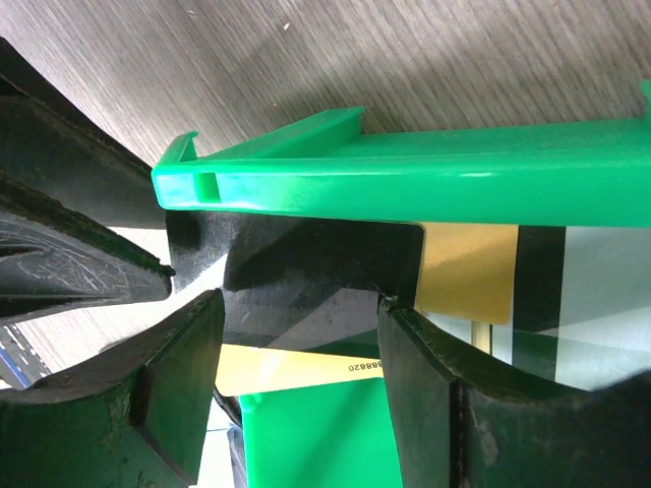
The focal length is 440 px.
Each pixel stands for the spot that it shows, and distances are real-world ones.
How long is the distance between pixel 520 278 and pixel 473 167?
0.245ft

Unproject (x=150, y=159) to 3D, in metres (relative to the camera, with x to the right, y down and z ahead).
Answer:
(-0.086, -0.041, 0.211)

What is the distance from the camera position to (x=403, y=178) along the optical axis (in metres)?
0.073

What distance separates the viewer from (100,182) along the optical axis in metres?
0.144

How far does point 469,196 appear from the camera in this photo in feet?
0.229

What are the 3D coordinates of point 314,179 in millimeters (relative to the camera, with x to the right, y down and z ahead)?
(-2, -12, 81)

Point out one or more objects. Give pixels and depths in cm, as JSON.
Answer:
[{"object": "yellow-gold card", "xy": [300, 370], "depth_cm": 16.3}, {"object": "pale card", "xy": [635, 295], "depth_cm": 11.9}, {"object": "tray", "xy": [513, 173], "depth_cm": 6.6}]

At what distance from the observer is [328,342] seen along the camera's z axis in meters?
0.157

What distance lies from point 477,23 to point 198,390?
128 millimetres

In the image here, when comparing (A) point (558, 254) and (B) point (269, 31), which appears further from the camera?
(B) point (269, 31)

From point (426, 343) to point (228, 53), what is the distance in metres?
0.132

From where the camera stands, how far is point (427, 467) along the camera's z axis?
0.296 ft

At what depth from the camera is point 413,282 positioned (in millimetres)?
144

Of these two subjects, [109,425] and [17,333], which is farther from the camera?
[17,333]

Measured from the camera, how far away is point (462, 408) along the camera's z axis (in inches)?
2.78

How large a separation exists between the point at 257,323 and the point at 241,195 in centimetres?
7.8

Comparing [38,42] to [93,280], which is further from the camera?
[38,42]

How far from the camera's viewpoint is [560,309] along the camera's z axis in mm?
129
